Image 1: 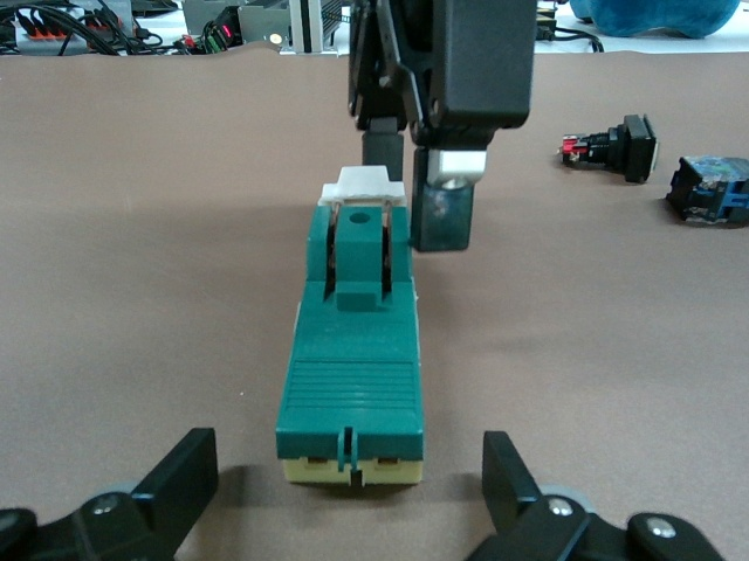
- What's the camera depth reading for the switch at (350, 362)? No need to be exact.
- The switch at (350, 362) sits 15 cm from the camera.
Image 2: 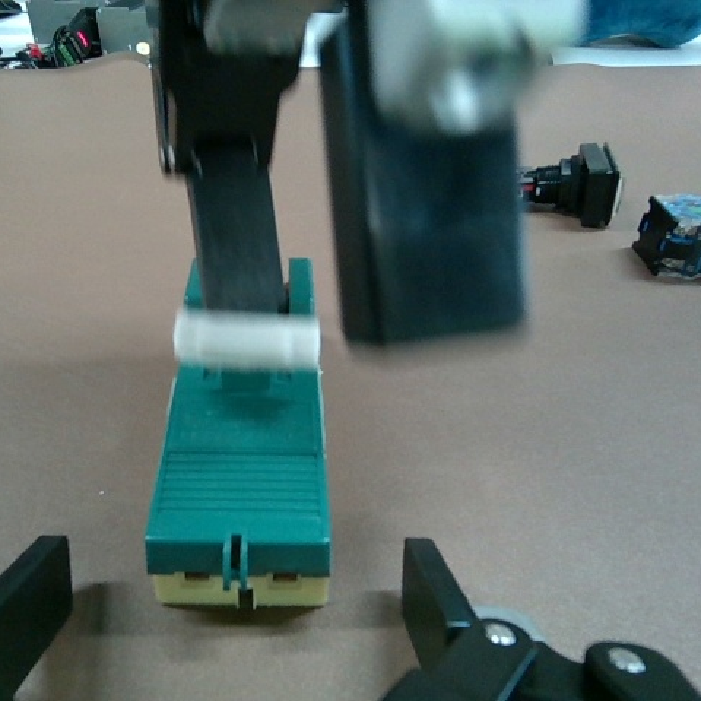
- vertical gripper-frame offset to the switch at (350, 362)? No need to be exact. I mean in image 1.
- In the tool frame, the up-or-down offset from the tool line to the switch at (350, 362) is 4 cm up.
